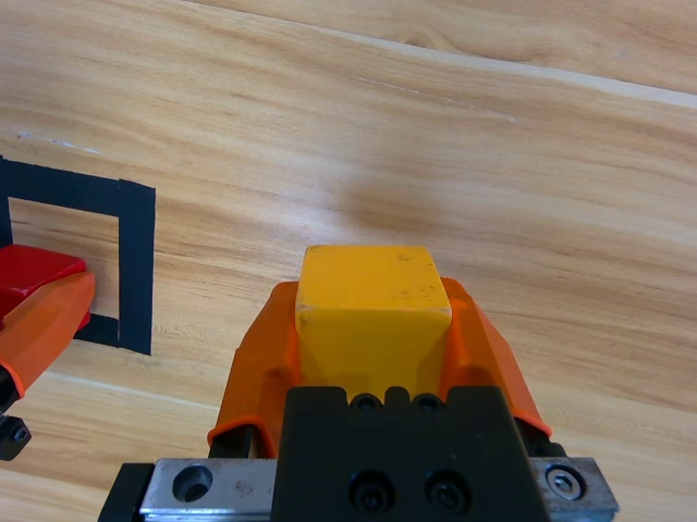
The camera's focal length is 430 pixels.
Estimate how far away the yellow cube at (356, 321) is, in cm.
11.4
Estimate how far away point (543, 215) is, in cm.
20.9
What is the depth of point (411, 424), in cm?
7.6
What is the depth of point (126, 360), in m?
0.26
